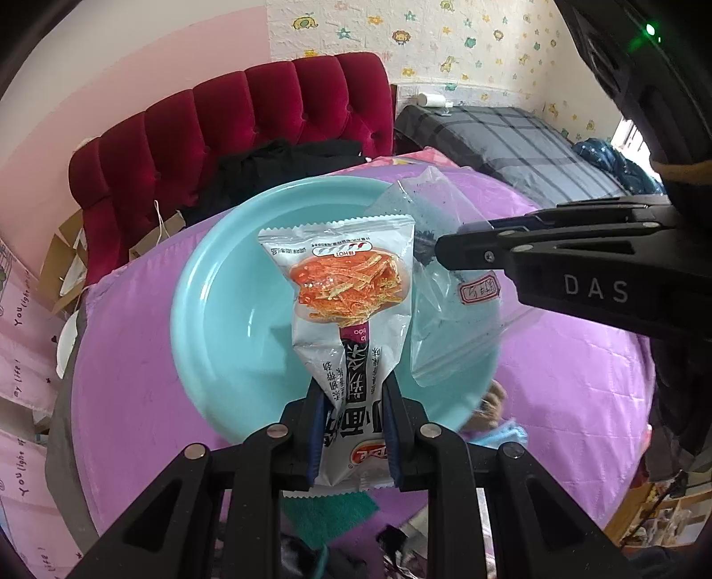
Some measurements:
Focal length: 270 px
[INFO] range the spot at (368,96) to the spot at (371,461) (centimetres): 111
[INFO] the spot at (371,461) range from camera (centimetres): 11
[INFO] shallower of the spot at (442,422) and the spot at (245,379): spot at (442,422)
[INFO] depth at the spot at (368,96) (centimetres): 80
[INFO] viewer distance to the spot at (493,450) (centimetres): 7
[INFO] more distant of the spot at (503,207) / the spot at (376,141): spot at (376,141)
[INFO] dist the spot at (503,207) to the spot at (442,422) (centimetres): 38
